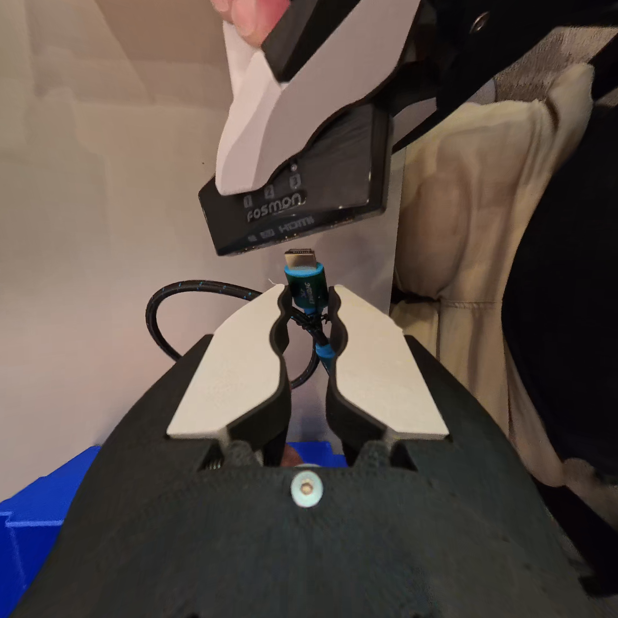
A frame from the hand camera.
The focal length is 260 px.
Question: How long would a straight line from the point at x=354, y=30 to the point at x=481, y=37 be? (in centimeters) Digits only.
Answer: 5

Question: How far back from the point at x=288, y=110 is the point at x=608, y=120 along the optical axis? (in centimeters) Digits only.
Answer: 13

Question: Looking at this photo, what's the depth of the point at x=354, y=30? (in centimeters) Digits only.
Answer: 7

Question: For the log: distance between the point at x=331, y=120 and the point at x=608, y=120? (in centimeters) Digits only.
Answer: 27

